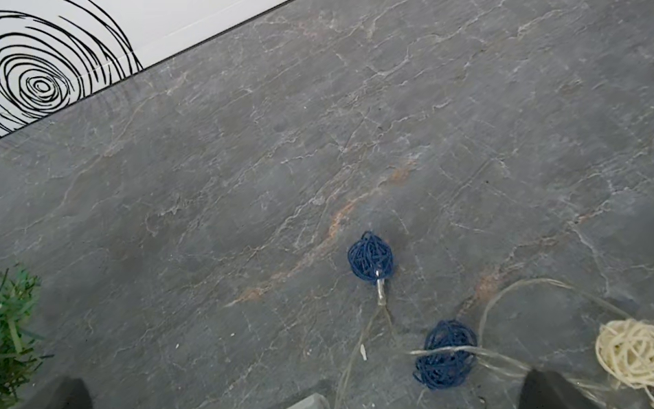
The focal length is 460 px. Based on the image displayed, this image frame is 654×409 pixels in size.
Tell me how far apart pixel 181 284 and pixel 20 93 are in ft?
1.46

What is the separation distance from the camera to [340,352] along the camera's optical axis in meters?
0.31

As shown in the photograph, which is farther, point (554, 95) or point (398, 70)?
point (398, 70)

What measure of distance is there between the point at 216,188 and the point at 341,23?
0.21 m

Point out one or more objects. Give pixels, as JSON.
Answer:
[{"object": "string lights", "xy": [445, 353]}]

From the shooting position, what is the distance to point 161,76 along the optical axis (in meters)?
0.55

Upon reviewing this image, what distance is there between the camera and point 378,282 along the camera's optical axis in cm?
31.9

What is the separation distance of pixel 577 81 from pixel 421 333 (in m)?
0.20

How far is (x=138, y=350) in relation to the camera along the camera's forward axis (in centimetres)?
36.7

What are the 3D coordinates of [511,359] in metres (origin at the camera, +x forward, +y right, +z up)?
(0.273, 0.101, -0.077)

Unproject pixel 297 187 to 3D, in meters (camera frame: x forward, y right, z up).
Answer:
(0.385, -0.025, 0.015)

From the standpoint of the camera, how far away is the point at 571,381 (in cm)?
26.0

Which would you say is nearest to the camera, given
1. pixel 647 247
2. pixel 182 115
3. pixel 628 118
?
pixel 647 247

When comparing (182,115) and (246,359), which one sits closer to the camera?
(246,359)

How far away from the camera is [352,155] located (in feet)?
1.25

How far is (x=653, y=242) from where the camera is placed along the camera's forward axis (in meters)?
0.27

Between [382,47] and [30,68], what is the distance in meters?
0.49

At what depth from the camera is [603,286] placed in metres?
0.27
